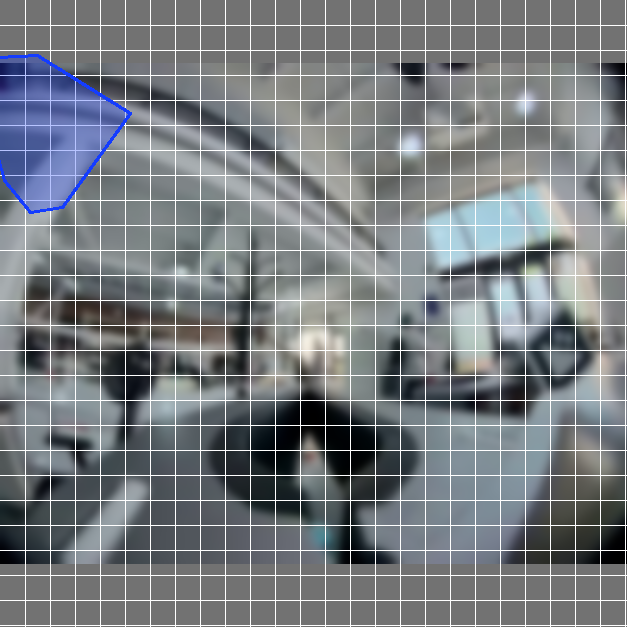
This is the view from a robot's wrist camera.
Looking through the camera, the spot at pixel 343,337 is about 4.4 m away.
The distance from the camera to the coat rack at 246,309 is 0.8 m.
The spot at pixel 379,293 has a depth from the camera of 4.1 m.
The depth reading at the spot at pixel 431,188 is 3.1 m.
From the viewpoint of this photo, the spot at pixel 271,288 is 3.9 m away.
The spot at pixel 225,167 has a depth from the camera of 1.0 m.
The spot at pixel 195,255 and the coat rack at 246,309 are 2.3 m apart.
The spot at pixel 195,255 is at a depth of 2.3 m.
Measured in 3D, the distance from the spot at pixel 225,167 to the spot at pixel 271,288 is 2.9 m.
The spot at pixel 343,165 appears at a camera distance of 3.2 m.
